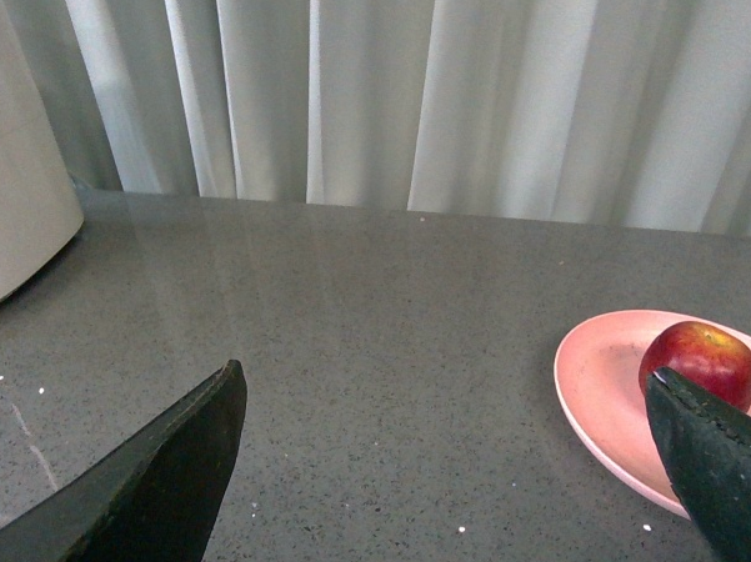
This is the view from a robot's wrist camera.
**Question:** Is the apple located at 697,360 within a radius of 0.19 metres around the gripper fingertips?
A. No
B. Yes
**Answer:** A.

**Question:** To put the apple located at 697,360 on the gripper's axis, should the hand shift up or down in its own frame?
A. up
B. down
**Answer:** B.

